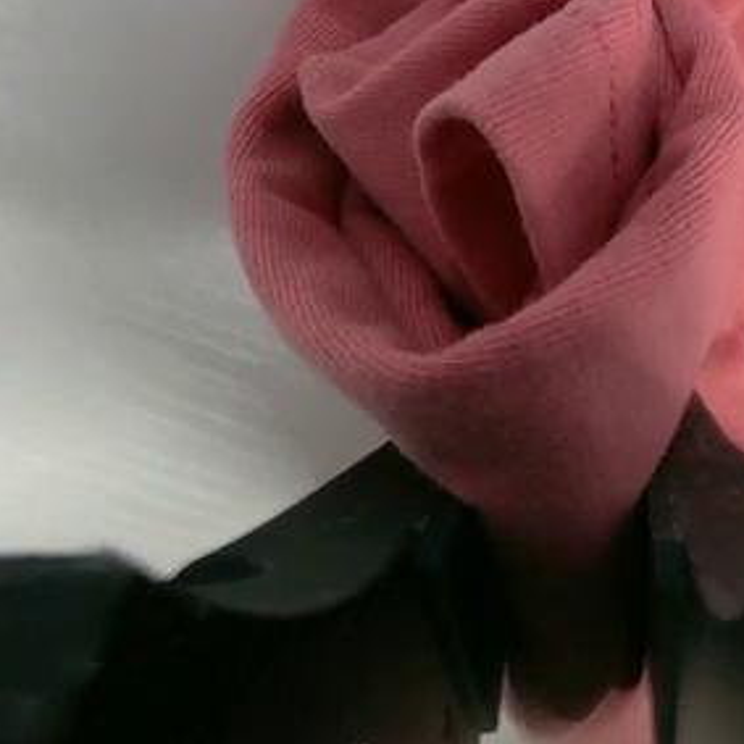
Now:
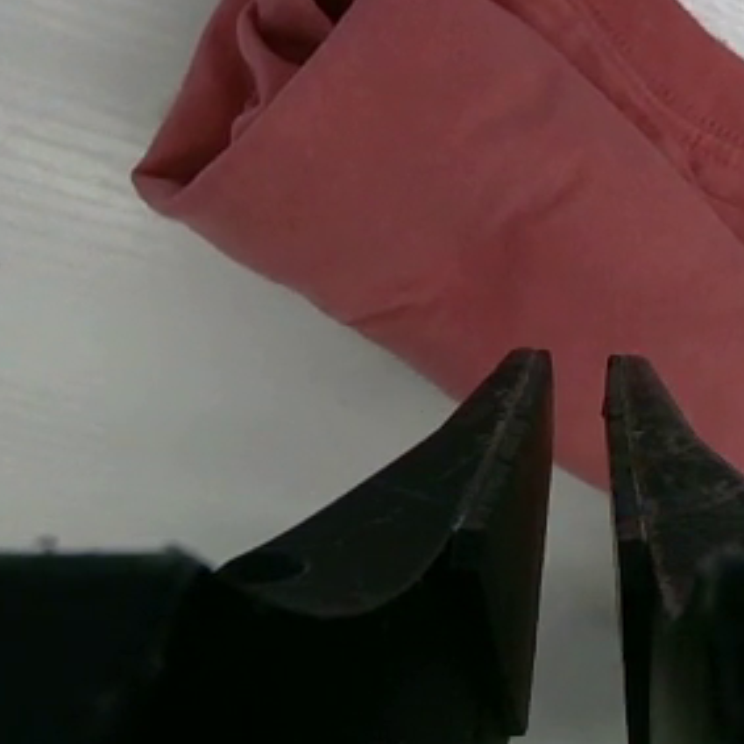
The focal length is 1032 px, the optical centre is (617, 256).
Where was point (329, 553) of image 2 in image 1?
on the gripper
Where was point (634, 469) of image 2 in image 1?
on the gripper
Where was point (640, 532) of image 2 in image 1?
on the gripper
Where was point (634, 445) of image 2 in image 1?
on the gripper
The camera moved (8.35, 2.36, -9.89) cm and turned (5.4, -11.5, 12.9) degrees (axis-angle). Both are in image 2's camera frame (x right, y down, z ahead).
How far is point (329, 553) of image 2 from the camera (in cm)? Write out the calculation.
In image 1: it moves with the camera, so can't triangulate
Depth ~ 7.9 cm
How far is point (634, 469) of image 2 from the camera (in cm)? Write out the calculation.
In image 1: it moves with the camera, so can't triangulate
Depth ~ 10.0 cm
